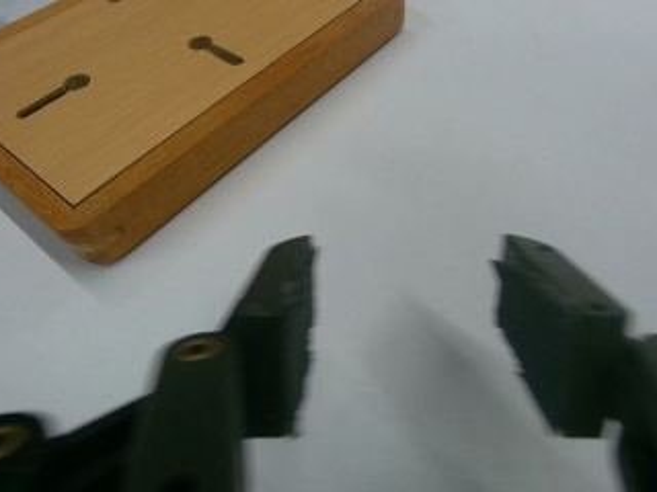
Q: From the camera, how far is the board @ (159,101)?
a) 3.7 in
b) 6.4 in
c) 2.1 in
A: b
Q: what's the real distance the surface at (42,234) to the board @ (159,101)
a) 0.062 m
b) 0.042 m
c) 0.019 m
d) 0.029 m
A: a
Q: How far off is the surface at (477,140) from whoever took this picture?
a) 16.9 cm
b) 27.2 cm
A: a
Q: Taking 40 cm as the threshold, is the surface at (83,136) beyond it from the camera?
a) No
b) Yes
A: a
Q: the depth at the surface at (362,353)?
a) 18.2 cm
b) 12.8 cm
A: b
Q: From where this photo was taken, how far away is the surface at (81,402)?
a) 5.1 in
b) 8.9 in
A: a
